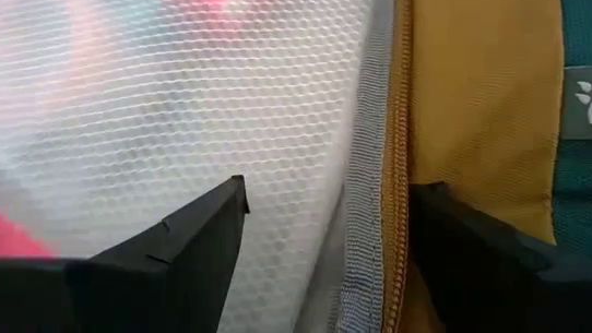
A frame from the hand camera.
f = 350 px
I need to move sideways to line up with the zipper at [395, 180], and the move is 19 millimetres to the right.
In the gripper's frame, the zipper at [395, 180]'s up/down displacement from the approach line is 11 millimetres up.
